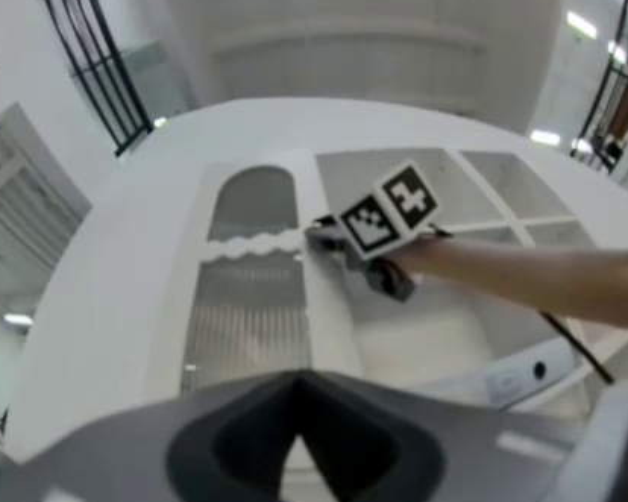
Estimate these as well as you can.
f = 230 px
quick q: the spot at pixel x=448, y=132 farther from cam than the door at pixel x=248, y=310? Yes
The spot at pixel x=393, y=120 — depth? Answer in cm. Its depth is about 131 cm.
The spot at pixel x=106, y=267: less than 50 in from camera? Yes
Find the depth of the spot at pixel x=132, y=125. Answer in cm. Depth: 163 cm.
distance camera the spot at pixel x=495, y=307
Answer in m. Looks like 0.47 m.
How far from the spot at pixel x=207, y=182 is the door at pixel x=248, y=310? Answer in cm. Around 38 cm.
